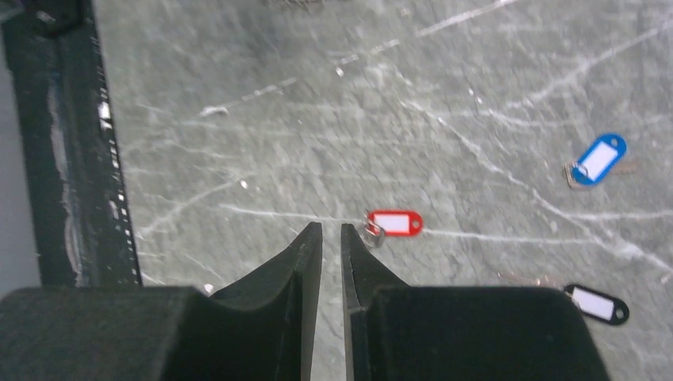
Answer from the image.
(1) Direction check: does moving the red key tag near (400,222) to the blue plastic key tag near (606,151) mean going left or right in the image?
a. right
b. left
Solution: a. right
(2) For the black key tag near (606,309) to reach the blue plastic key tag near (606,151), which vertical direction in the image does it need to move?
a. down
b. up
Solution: b. up
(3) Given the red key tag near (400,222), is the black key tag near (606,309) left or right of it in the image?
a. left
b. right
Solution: b. right
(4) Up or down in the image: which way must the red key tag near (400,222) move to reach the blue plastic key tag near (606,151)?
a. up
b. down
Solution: a. up
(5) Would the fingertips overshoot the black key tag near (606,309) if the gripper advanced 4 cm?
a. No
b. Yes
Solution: b. Yes
